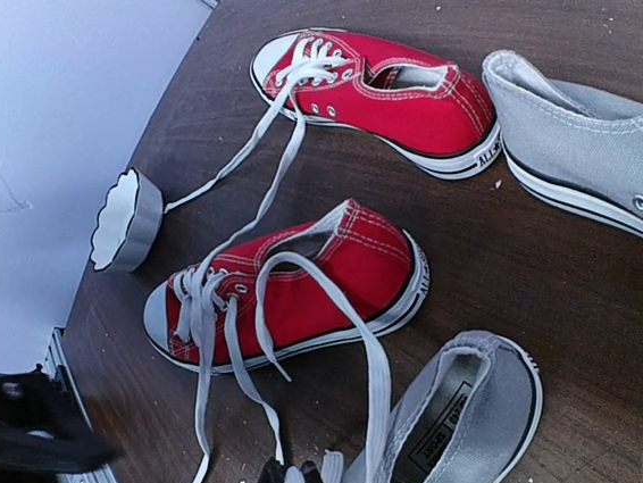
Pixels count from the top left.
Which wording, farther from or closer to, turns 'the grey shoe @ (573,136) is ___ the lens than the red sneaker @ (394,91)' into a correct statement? closer to
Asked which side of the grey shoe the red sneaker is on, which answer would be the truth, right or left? left
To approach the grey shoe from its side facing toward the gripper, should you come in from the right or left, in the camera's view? left
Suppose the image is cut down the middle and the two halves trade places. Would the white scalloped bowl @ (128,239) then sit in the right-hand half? yes
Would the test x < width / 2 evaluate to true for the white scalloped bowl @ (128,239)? yes
